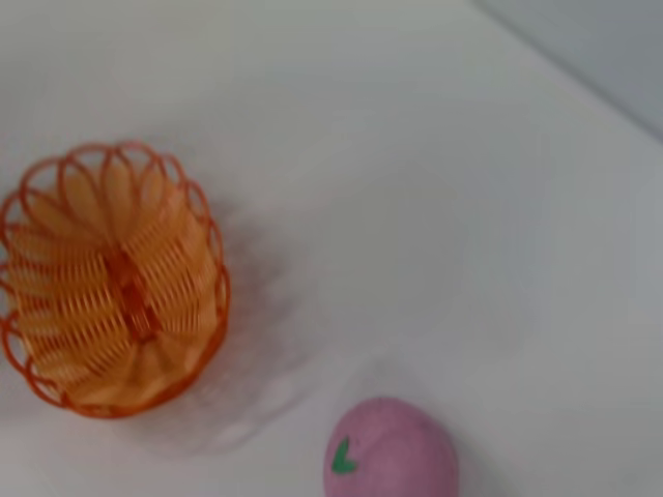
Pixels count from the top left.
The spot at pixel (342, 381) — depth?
Depth: 13.5 inches.
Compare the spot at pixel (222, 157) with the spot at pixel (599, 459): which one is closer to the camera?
That's the spot at pixel (599, 459).
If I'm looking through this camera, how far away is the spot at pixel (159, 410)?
The spot at pixel (159, 410) sits about 13.5 inches away.
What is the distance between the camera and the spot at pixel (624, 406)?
The camera is 12.8 inches from the spot at pixel (624, 406).
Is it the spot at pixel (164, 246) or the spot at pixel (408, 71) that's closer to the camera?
The spot at pixel (164, 246).
